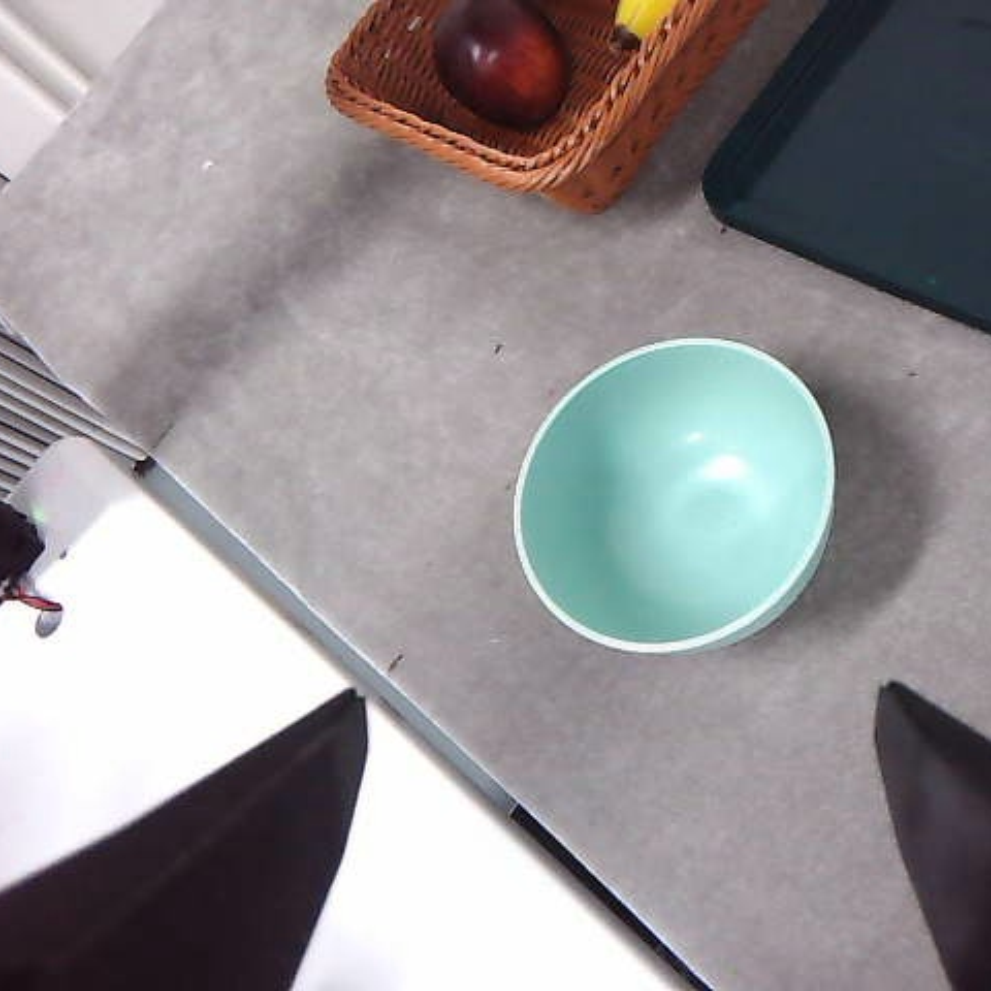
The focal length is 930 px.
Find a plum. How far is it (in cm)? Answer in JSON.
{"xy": [498, 56], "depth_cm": 45.8}
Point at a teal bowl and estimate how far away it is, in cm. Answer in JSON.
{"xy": [672, 496], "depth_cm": 37.6}
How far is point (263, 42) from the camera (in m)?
0.640
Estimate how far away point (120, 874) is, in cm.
7.8
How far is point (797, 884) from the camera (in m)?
0.314
